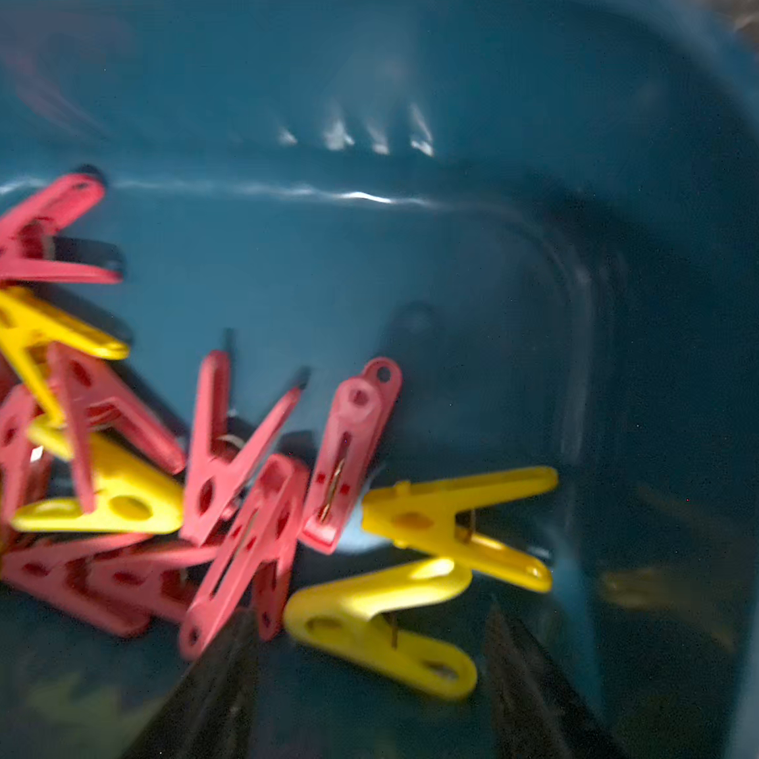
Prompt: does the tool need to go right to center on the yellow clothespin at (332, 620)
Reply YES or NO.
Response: NO

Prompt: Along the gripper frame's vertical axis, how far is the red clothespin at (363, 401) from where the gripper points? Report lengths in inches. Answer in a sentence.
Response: The up/down move of the end effector in its own frame that lines it up with the red clothespin at (363, 401) is 1.2 in up.

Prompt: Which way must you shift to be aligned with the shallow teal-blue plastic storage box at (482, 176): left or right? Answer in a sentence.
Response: The side of the gripper that the shallow teal-blue plastic storage box at (482, 176) is on is the right.

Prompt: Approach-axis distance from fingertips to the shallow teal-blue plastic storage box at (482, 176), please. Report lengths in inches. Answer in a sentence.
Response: The approach depth from the fingertips to the shallow teal-blue plastic storage box at (482, 176) is about 2.4 in.

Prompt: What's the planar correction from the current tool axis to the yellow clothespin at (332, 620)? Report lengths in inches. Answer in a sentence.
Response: The sideways and vertical offset from the gripper's axis to the yellow clothespin at (332, 620) is 0.5 in left and 1.4 in down.

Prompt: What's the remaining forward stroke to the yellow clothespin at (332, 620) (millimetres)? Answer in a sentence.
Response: Along where the gripper points, the separation between its tips and the yellow clothespin at (332, 620) is 28 mm.

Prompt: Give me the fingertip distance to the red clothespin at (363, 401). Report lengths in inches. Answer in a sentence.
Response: The distance from the fingertips to the red clothespin at (363, 401) is 1.9 in.

